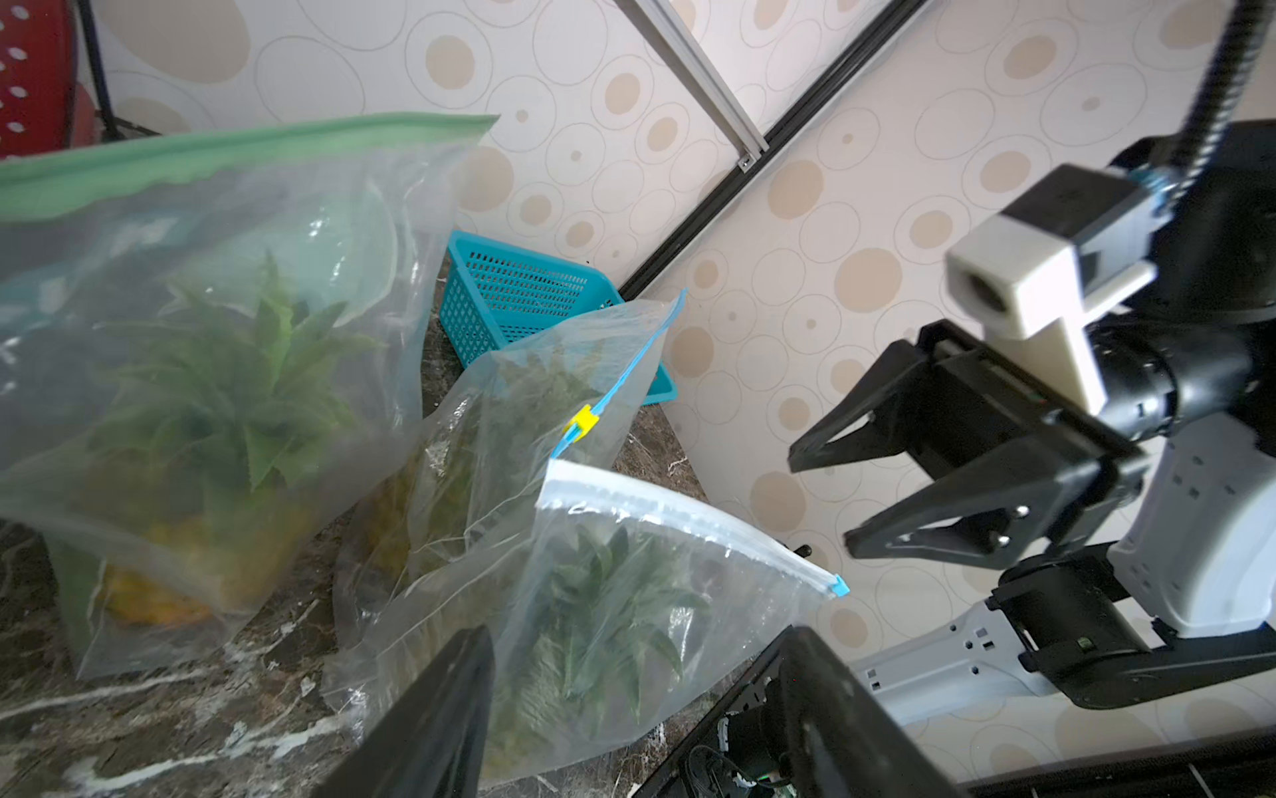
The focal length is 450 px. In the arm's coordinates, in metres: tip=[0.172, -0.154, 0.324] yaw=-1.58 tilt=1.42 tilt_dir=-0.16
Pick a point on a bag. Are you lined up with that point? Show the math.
Bag: at (246, 417)
Where the gripper would land, going straight down: below the image
Offset right in the image ≈ -0.102 m
Offset up in the image ≈ 0.109 m
Image right, in the arm's axes = (cos(yaw), sin(yaw)) = (cos(-1.58), sin(-1.58)) = (-0.009, -1.000)
Image up, in the arm's axes = (-sin(yaw), cos(yaw)) = (1.000, -0.009)
Move = offset right · image right + offset up · image up = -0.102 · (-0.009, -1.000) + 0.109 · (1.000, -0.009) = (0.110, 0.101) m
New position = tip + move = (0.172, -0.154) + (0.110, 0.101) = (0.282, -0.053) m
Length of the move = √(0.110² + 0.101²) = 0.149 m
Lined up (within 0.02 m)? 0.149 ≥ 0.02, so no
